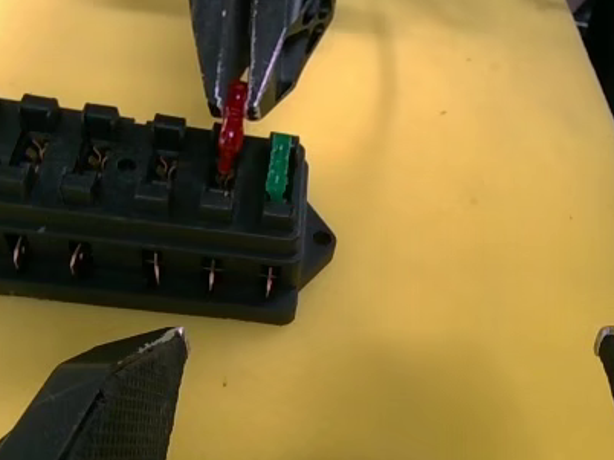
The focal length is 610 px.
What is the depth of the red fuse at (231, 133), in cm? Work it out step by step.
Physical span ≈ 2.3 cm
Endpoints: (228, 178), (235, 80)
Span in the image = √((235 − 228)² + (178 − 80)²) = 98 px
Depth = focal length × physical span ÷ span in the image = 610 × 2.3 ÷ 98 = 14.3 cm
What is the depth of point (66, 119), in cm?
15.3
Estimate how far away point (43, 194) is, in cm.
14.3
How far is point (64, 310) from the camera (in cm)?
16.3
